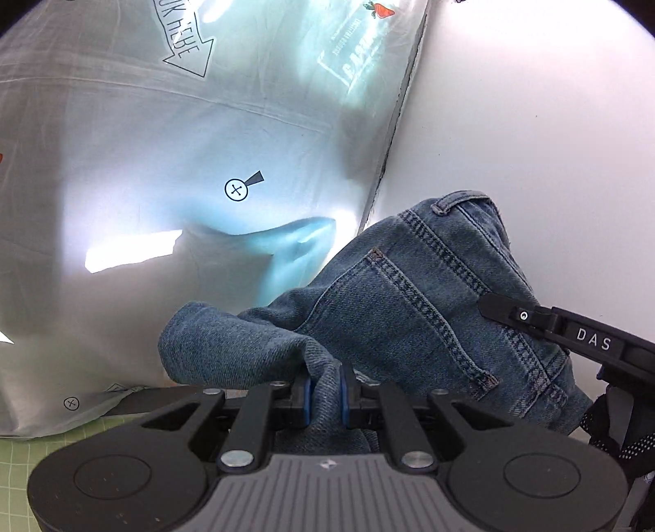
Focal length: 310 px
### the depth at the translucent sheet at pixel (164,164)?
Approximately 27.8 cm

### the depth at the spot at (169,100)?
Approximately 24.5 cm

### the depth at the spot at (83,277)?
Approximately 25.6 cm

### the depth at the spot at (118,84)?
Approximately 19.3 cm

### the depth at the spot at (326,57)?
Approximately 34.0 cm

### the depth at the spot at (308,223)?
Approximately 45.3 cm

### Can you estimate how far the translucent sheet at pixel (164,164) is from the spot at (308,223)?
Approximately 23.3 cm

